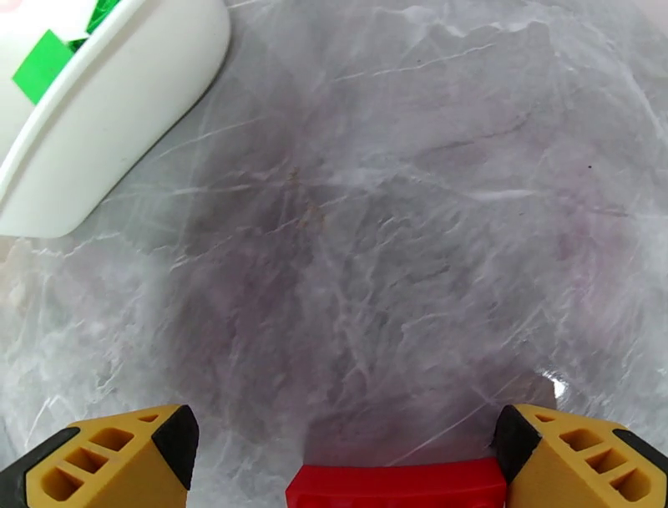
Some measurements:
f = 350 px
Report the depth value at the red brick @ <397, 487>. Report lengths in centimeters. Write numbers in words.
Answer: Eight centimetres
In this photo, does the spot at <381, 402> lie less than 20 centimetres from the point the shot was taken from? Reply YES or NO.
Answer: YES
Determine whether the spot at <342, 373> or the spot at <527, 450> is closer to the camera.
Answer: The spot at <527, 450>
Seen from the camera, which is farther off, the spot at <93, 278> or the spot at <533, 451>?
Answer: The spot at <93, 278>
